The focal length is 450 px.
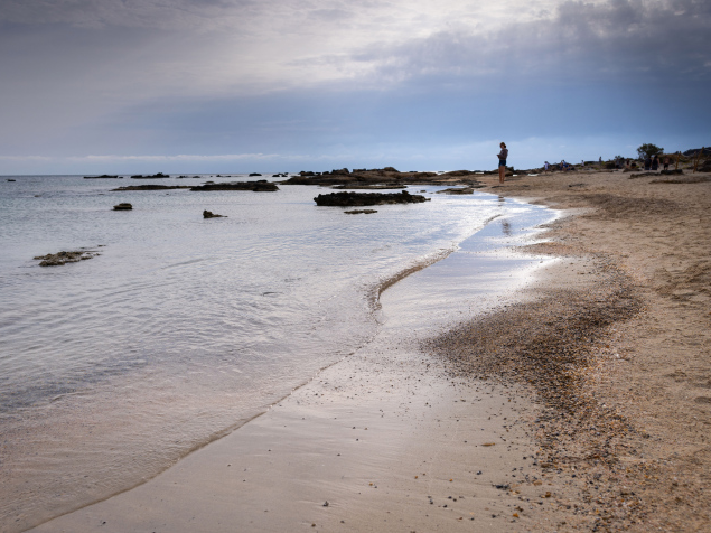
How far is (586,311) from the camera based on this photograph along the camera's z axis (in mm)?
5707

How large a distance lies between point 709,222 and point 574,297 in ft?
23.3

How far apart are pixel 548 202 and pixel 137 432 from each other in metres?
24.0

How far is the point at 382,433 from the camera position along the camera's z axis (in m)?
3.46

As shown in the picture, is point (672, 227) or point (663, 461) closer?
point (663, 461)

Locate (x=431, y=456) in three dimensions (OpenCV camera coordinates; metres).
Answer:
(0.53, 1.31, 3.11)

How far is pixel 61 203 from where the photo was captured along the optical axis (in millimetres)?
39665

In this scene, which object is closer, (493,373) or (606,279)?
(493,373)

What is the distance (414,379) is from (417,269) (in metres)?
5.58

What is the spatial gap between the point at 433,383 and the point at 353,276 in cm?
532

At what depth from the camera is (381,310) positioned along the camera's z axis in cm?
691

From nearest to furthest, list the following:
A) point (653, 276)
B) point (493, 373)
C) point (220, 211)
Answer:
1. point (493, 373)
2. point (653, 276)
3. point (220, 211)

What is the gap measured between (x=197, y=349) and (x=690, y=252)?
839 centimetres

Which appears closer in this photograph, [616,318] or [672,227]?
[616,318]

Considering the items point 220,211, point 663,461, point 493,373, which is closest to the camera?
point 663,461

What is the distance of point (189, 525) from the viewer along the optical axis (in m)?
2.60

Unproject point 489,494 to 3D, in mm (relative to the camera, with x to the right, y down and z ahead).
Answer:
(796, 1348, 2648)

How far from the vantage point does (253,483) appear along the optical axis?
2.96 meters

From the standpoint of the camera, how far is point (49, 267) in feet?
36.1

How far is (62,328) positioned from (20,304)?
200 centimetres

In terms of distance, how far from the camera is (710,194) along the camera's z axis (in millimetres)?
16554

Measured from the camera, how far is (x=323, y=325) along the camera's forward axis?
251 inches

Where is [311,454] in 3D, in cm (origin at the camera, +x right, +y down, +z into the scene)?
(-31, 135, 326)
